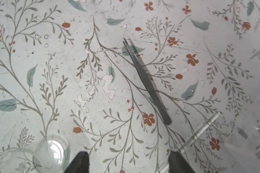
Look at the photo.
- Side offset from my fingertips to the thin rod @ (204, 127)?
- right: 9.6 centimeters
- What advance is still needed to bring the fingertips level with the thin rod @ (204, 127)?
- roughly 9.1 centimeters
